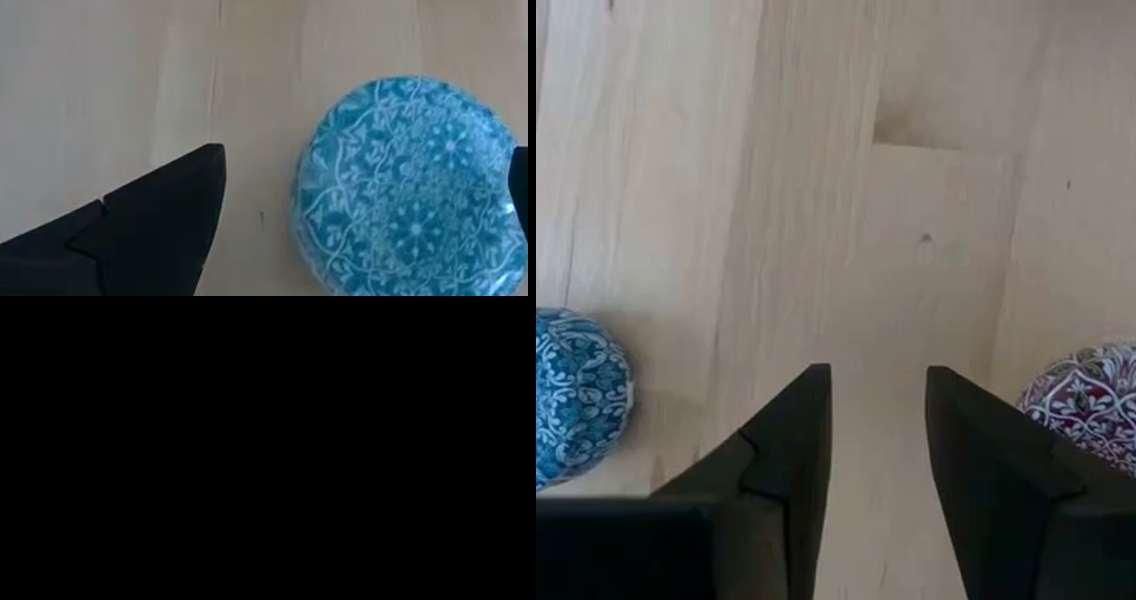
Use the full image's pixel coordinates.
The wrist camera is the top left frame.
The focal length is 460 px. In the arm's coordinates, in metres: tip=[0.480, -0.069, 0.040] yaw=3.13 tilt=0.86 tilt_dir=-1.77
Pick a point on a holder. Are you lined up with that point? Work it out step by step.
Holder: at (413, 202)
Spot straight below the gripper: (352, 181)
Gap right in the image ≈ 0.016 m
Gap up in the image ≈ -0.005 m
Image right, in the arm's axes = (cos(yaw), sin(yaw)) = (cos(3.13), sin(3.13)) = (-1.000, 0.012)
Image up, in the arm's axes = (-sin(yaw), cos(yaw)) = (-0.012, -1.000)
Move = gap right * image right + gap up * image up = 0.016 * (-1.000, 0.012) + (-0.005) * (-0.012, -1.000) = (-0.016, 0.005) m
New position = tip + move = (0.480, -0.069) + (-0.016, 0.005) = (0.464, -0.064) m
Length of the move = sqrt((-0.016)^2 + 0.005^2) = 0.017 m
Lined up (within 0.02 m)? 0.017 < 0.02, so yes
